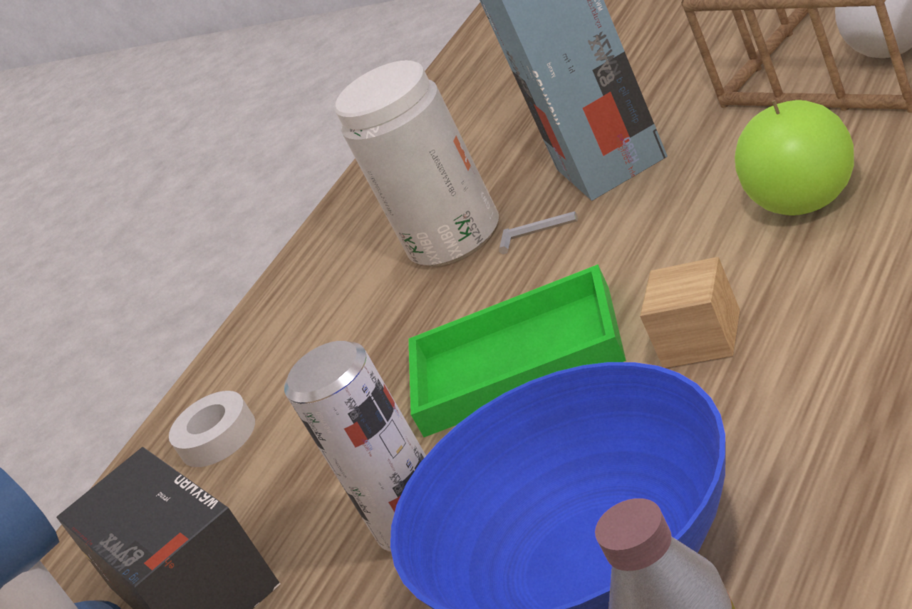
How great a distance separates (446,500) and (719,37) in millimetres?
588

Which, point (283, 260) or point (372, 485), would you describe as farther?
point (283, 260)

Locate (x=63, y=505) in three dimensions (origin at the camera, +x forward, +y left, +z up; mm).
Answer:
(2835, 717, -367)

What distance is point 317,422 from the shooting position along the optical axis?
89.4cm

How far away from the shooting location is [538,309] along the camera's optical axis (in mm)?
1092

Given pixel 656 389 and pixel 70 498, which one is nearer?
pixel 656 389

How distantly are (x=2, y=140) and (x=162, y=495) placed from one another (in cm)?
389.0

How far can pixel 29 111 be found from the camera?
4751 mm

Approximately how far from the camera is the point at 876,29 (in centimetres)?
114.1

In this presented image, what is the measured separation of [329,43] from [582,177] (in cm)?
305.0

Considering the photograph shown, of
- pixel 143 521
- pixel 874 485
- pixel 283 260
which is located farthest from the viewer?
pixel 283 260

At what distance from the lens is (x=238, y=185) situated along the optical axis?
3.65 meters

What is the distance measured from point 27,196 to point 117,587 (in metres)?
3.34

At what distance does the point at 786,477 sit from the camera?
0.87m

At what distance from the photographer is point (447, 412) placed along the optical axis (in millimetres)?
1031

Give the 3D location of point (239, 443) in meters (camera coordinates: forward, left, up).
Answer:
(1.126, 0.157, -0.101)

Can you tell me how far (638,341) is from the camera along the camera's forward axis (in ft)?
3.37
